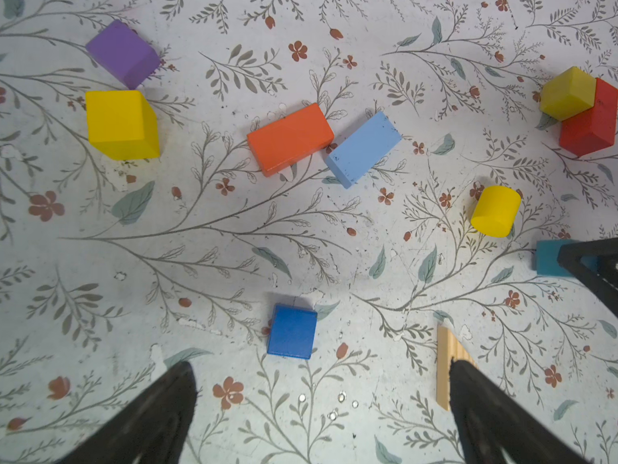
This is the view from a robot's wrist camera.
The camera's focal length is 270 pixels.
Prompt: I need the width of the blue cube at (292, 329). In centimetres, please.
Response: About 3.0 cm

Prompt: Which is the more distant of the yellow cylinder at (498, 203) and the yellow cube at (121, 118)?
Response: The yellow cylinder

Prompt: camera to the purple block at (119, 49) distance pls
In centimetres, please.
Response: About 18.1 cm

